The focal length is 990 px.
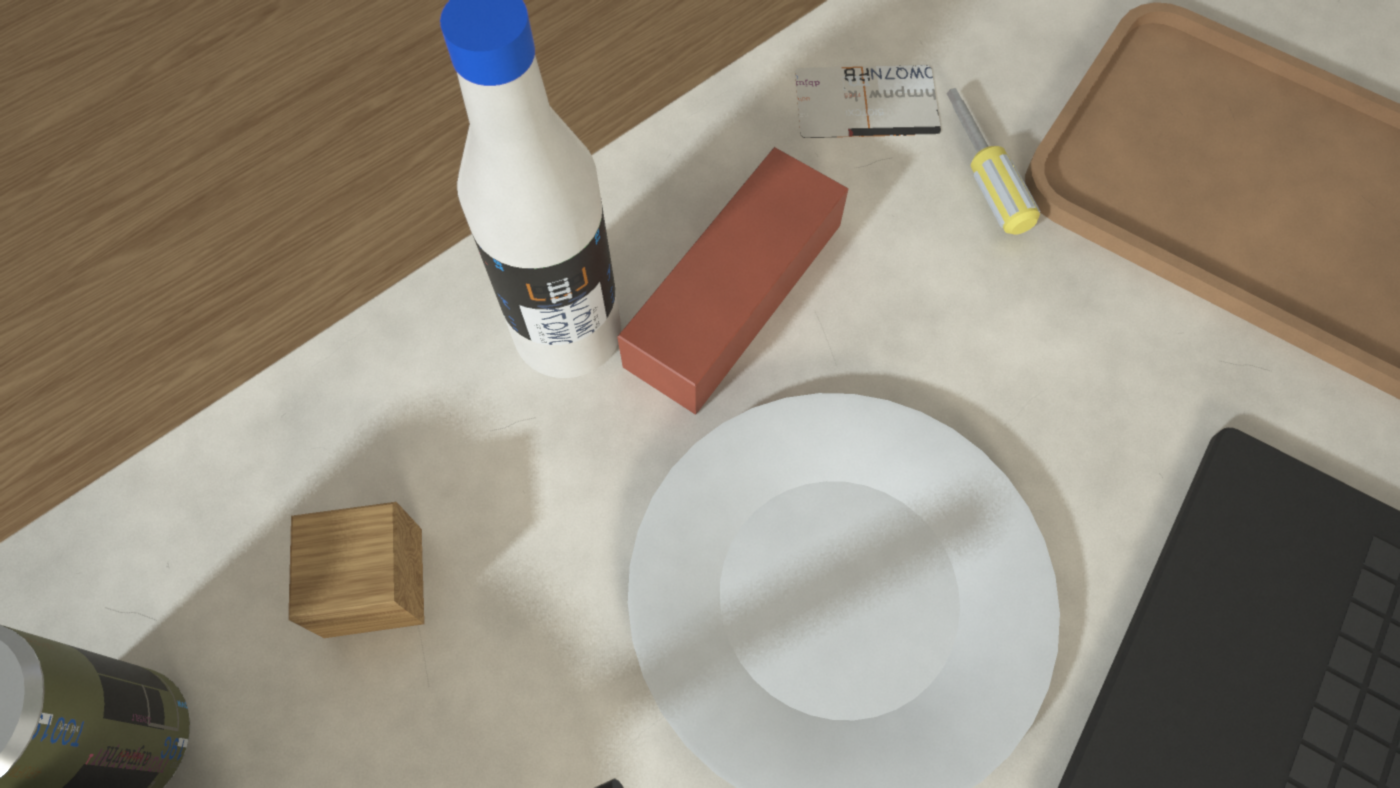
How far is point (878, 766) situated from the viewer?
1.476ft

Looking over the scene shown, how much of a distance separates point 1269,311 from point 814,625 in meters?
0.305

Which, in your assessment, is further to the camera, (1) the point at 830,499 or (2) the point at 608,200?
(2) the point at 608,200

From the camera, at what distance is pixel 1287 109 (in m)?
0.610

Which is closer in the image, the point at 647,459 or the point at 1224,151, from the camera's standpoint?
the point at 647,459

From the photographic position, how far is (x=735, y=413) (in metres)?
0.533

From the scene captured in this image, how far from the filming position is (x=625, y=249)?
574 millimetres

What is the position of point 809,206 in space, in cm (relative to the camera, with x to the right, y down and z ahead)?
(5.9, -10.2, 54.0)

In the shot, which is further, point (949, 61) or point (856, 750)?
point (949, 61)

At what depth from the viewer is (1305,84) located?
24.26 inches

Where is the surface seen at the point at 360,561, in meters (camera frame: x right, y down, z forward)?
(-0.154, 0.076, 0.451)

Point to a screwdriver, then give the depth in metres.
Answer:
(997, 177), 0.568 metres

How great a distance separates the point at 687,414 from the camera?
1.747ft

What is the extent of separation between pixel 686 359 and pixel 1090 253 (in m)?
0.250

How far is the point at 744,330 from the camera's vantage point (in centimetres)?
52.1

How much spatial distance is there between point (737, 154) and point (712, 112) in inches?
1.38

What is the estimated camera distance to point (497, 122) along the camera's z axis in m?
0.369

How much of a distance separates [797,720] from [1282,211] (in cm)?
40.9
